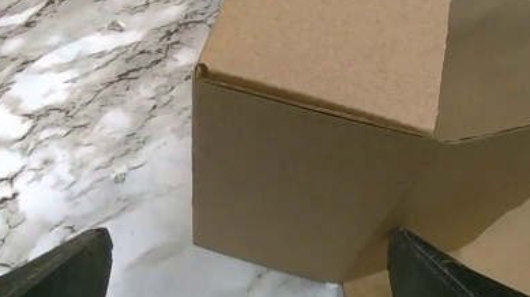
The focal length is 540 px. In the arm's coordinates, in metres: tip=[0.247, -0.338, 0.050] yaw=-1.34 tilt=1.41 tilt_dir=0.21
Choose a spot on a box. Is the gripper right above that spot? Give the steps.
Box: at (405, 71)
Spot straight below the gripper: (234, 284)
Error right in the picture ≈ 0.024 m
Error up in the picture ≈ 0.015 m
Picture right, in the arm's axes = (cos(yaw), sin(yaw)) = (cos(-1.34), sin(-1.34)) = (0.229, -0.973)
Picture up, in the arm's axes = (-sin(yaw), cos(yaw)) = (0.973, 0.229)
Move = error right · picture right + error up · picture up = 0.024 · (0.229, -0.973) + 0.015 · (0.973, 0.229) = (0.020, -0.020) m
Goal = tip + move = (0.247, -0.338) + (0.020, -0.020) = (0.267, -0.358) m
Distance to move = √(0.020² + (-0.020)²) = 0.028 m
Lined up (within 0.02 m)? 0.028 ≥ 0.02, so no
